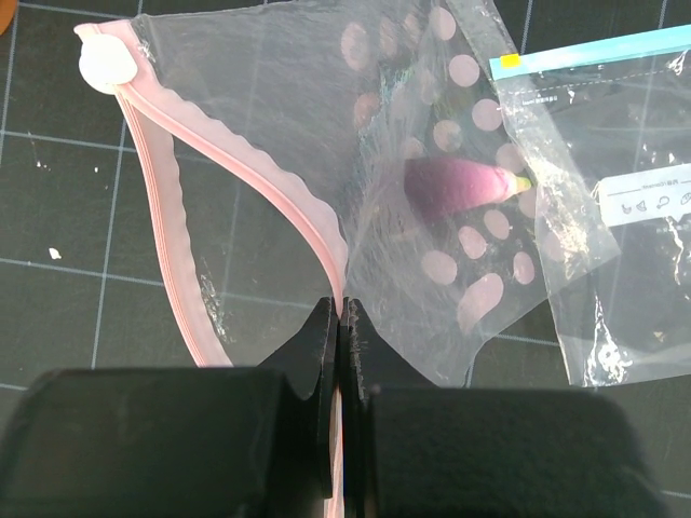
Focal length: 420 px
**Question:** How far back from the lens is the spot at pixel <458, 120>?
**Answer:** Approximately 13.4in.

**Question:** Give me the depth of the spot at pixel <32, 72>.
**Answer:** Approximately 13.9in.

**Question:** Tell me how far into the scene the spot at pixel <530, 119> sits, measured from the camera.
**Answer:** Approximately 13.3in.

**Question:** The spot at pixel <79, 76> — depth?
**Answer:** Approximately 13.8in.

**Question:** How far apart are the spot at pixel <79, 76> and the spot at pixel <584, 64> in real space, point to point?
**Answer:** Approximately 16.4in.

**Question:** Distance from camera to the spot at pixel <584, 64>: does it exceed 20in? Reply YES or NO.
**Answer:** NO.

